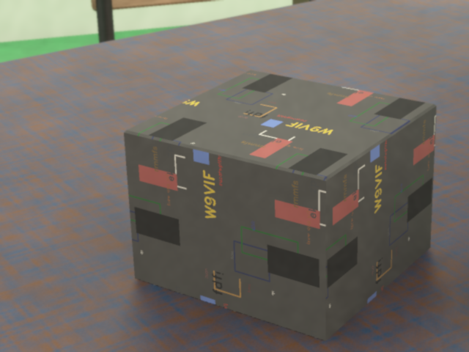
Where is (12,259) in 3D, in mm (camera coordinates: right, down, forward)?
(-89, 34, 445)

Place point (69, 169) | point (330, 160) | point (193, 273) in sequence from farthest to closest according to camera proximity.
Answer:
1. point (69, 169)
2. point (193, 273)
3. point (330, 160)

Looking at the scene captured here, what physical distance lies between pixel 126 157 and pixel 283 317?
0.269ft

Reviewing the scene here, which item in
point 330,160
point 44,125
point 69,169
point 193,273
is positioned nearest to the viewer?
point 330,160

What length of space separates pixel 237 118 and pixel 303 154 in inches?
1.68

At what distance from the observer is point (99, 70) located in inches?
26.31

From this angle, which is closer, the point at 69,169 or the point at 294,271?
the point at 294,271

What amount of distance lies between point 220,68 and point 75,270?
0.26 meters

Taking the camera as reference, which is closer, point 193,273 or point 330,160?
point 330,160

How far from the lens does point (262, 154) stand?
1.236 feet

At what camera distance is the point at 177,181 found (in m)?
0.40

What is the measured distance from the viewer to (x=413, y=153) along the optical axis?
16.10 inches

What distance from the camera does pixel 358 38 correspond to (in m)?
0.71

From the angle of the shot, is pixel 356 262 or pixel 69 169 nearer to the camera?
pixel 356 262

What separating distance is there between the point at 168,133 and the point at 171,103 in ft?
0.70

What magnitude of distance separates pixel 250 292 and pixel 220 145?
0.175 feet

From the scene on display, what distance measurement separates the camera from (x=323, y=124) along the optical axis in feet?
1.31

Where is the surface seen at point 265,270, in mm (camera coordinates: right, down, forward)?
(11, 33, 385)

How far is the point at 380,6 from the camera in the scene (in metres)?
0.78

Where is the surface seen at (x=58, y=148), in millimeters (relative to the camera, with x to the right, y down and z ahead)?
(-88, -14, 553)

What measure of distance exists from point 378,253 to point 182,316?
74mm

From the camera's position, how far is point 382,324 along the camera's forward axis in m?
0.39

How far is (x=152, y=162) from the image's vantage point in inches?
15.70
